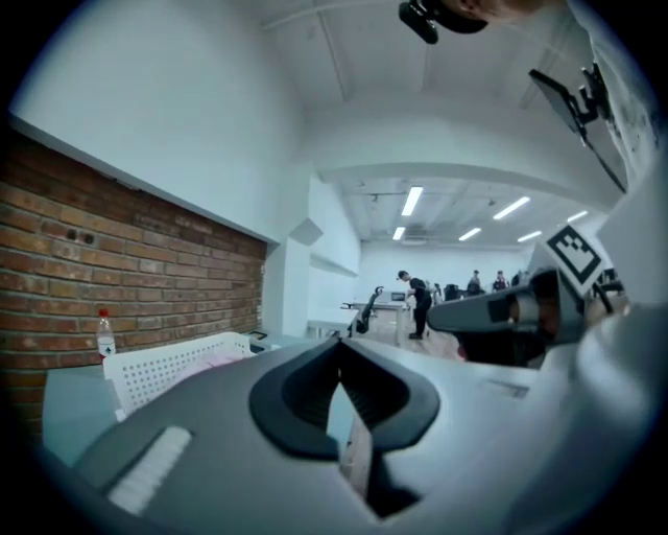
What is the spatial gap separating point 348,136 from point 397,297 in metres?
2.847

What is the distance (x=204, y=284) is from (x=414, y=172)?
1.780 m

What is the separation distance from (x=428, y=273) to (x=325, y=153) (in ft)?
15.139

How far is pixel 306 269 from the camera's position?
58.31 inches

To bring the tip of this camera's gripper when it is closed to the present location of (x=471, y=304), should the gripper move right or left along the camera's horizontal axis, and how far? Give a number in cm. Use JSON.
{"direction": "right", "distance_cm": 10.6}

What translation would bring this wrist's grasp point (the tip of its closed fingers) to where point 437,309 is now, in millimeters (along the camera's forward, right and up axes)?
(21, 89, 7)

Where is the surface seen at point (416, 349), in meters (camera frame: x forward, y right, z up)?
(2.435, 1.463, -1.594)

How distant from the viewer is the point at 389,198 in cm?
330.2

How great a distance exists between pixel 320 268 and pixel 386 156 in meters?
1.709

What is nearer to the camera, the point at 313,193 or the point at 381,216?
the point at 313,193

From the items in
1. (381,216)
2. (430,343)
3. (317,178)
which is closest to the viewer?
(317,178)

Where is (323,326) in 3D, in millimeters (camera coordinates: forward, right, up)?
(1451, -124, -632)

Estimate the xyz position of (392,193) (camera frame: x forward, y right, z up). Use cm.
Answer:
(312.0, 122.7, 145.2)

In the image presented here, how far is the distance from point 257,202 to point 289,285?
653 millimetres

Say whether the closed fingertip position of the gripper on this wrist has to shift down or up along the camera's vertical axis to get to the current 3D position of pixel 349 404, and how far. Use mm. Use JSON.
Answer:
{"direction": "down", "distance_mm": 387}

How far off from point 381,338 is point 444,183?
11.237ft

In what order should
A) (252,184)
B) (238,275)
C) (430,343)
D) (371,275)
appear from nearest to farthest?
(252,184)
(238,275)
(430,343)
(371,275)

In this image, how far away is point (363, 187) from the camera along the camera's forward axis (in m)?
3.006

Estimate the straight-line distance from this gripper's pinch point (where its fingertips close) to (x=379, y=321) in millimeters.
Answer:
4823

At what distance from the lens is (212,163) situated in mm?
567

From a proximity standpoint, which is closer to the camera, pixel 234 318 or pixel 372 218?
pixel 234 318

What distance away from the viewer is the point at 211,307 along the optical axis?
28.42 inches

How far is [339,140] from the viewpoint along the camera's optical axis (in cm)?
131.0

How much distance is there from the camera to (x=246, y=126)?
71.8 cm

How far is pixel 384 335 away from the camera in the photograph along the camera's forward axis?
3183mm

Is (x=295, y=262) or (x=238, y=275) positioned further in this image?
(x=295, y=262)

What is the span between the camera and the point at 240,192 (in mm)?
772
